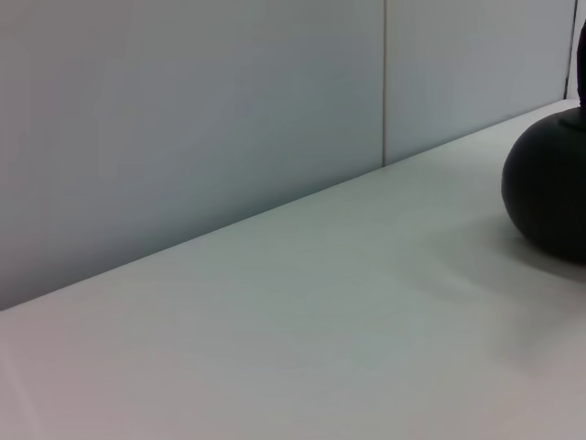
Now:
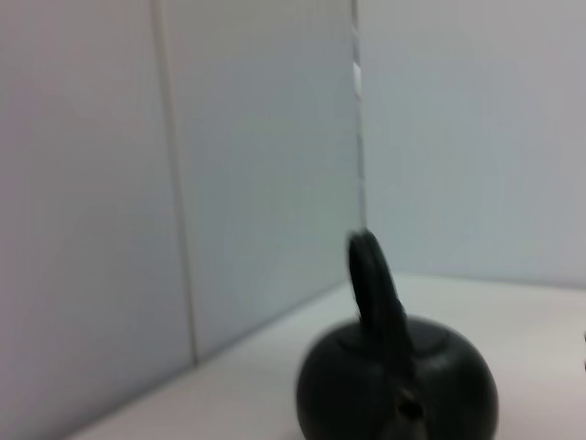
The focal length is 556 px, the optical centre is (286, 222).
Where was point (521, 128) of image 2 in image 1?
out of view
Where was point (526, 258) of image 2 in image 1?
out of view
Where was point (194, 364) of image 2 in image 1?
[383, 165]
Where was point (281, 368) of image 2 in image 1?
[473, 172]
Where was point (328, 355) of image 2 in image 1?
[549, 135]
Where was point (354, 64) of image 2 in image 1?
out of view
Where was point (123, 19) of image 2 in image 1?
out of view
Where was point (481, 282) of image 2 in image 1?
out of view
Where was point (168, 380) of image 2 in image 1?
[363, 175]
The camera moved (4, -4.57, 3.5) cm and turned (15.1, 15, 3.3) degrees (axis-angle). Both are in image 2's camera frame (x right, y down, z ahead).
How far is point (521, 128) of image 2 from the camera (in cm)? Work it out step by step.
Match in image 1: out of view, so can't triangulate
Depth ≈ 71.7 cm
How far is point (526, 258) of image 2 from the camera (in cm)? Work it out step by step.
Match in image 1: out of view, so can't triangulate
Depth ≈ 74.4 cm
